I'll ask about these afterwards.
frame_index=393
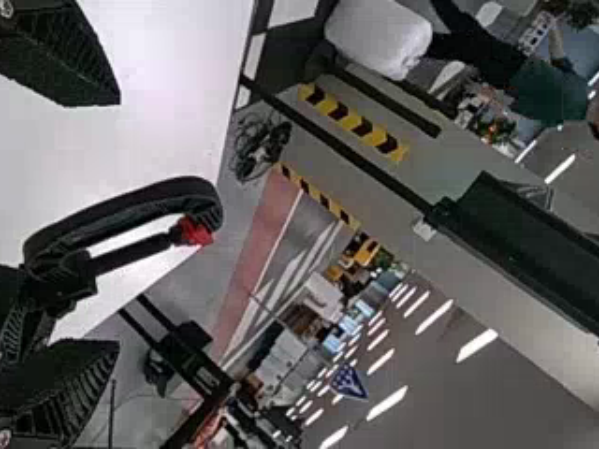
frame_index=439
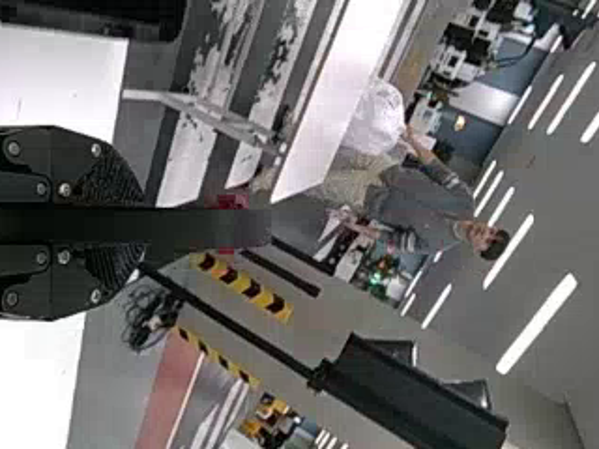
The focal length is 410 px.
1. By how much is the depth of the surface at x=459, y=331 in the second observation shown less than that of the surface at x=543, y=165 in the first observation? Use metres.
2.62 m.
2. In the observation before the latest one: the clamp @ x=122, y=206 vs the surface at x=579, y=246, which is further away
The surface at x=579, y=246.
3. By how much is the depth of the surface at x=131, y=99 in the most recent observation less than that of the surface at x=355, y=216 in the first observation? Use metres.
1.30 m.
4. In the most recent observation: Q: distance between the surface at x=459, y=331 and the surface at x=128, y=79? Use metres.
6.16 m.
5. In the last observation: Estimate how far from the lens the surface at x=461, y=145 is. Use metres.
12.33 m.
